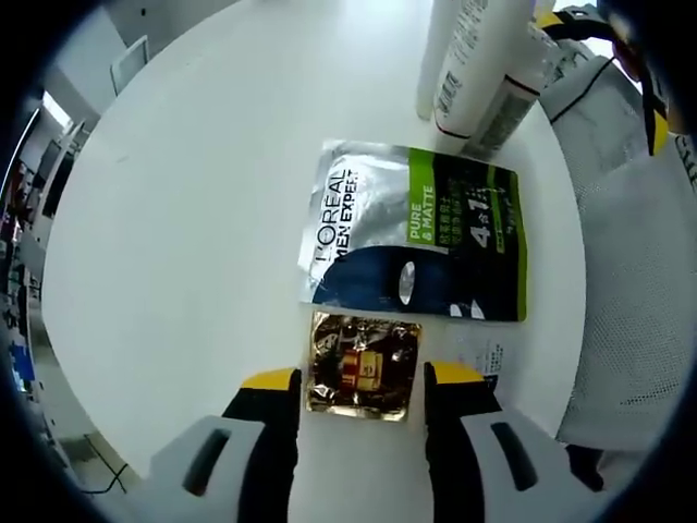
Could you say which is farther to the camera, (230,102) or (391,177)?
(230,102)

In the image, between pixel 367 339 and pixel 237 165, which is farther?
pixel 237 165

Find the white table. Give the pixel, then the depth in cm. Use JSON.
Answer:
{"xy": [186, 218], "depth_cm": 14.9}

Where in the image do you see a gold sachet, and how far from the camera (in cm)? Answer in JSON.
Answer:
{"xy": [361, 365], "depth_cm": 12.4}

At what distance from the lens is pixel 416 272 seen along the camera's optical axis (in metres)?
0.133

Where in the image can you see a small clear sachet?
(480,354)

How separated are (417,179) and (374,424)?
0.530 ft

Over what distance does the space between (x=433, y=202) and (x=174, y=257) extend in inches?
7.78

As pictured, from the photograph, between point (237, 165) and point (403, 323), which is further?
point (237, 165)

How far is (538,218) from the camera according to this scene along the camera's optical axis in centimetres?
14.3

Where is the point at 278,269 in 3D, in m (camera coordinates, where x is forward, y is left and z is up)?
(0.138, 0.047, -0.005)

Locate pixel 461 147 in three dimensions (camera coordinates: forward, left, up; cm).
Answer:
(13.5, -7.5, 8.0)

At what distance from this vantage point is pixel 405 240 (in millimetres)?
137

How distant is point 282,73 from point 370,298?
10.13 inches

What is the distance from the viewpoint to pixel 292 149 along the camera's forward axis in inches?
6.21

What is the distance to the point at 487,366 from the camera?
0.397 ft

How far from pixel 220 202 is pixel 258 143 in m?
0.058

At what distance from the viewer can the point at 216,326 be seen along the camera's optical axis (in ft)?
0.429

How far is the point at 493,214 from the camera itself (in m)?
0.141

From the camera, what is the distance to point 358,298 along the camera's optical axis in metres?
0.132
